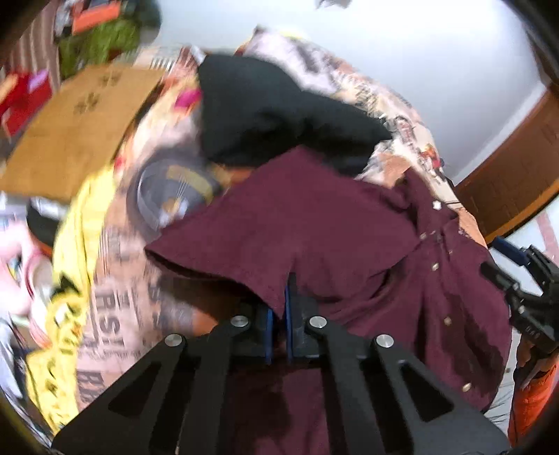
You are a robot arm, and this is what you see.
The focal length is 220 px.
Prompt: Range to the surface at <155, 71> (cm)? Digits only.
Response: 43.5

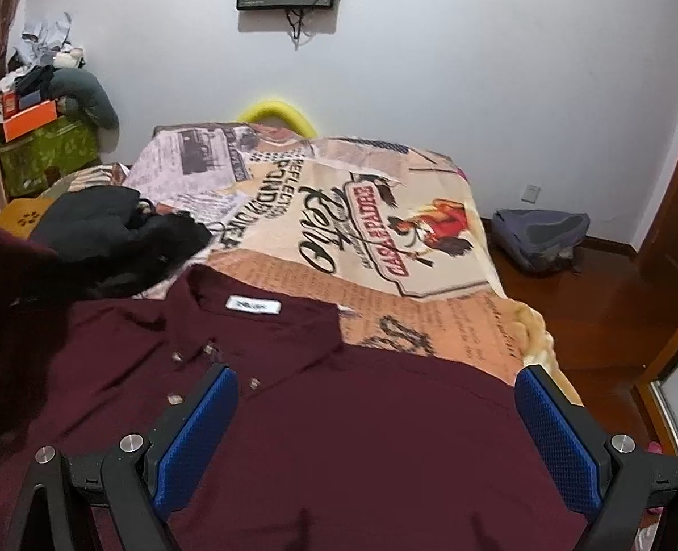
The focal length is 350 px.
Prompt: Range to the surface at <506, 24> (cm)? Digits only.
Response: 105.6

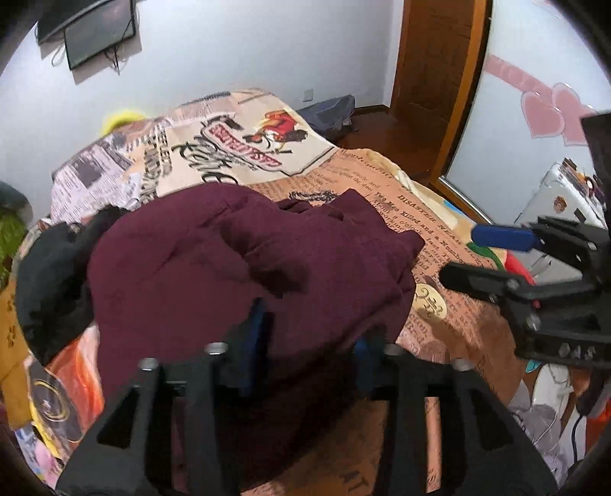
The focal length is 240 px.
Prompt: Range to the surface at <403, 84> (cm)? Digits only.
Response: 153.2

